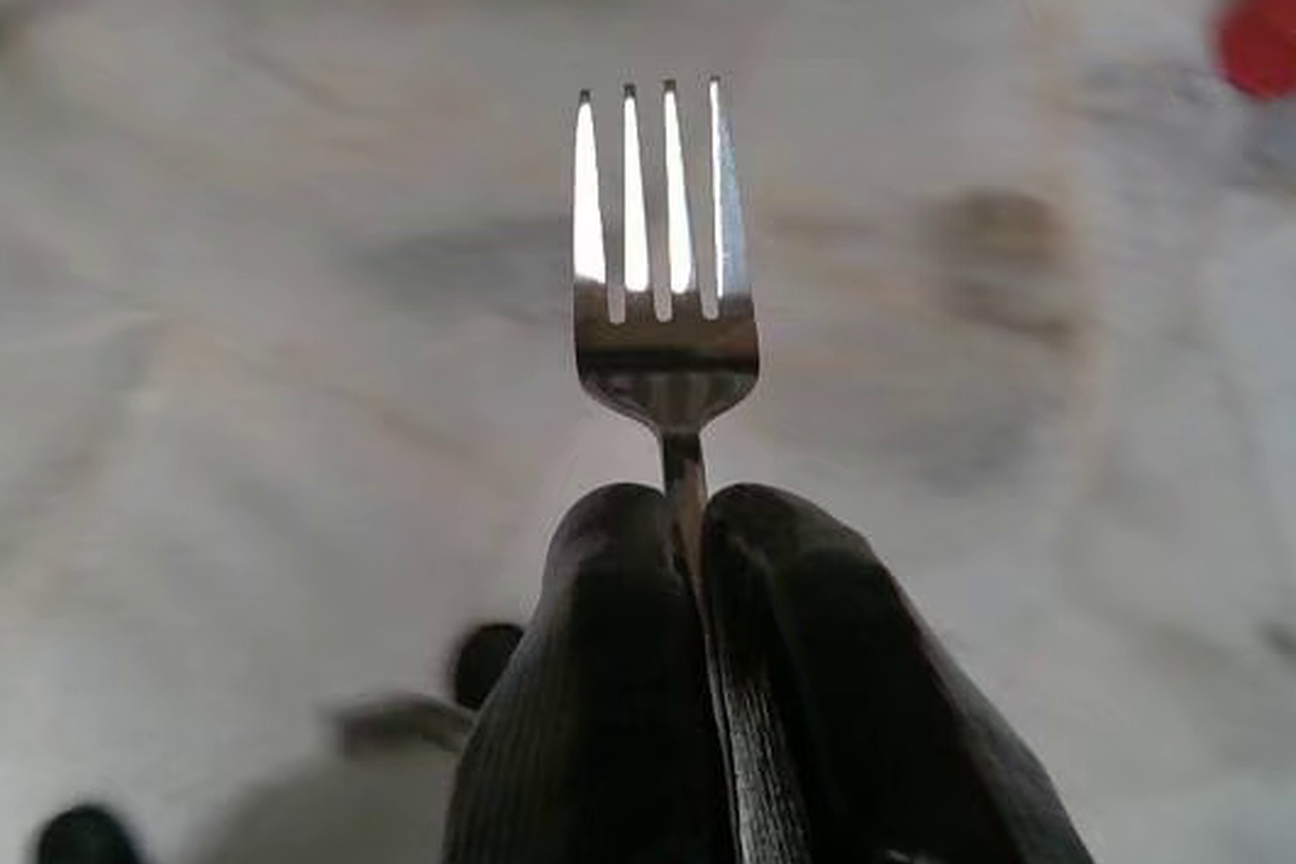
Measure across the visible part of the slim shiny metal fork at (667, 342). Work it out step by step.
Physical size ≈ 2.2 cm
Endpoints: (576, 355), (755, 331)
Apparent size = sqrt((755 - 576)^2 + (355 - 331)^2) = 181 px
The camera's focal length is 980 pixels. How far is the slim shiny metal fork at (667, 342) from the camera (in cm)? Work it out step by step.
Depth = focal length * physical size / apparent size = 980 * 2.2 / 181 = 11.9 cm
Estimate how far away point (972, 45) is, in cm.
73.3
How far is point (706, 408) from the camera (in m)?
0.113
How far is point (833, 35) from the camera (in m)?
0.740
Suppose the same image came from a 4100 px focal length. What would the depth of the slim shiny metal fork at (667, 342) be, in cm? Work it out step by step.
Depth = focal length * physical size / apparent size = 4100 * 2.2 / 181 = 49.8 cm
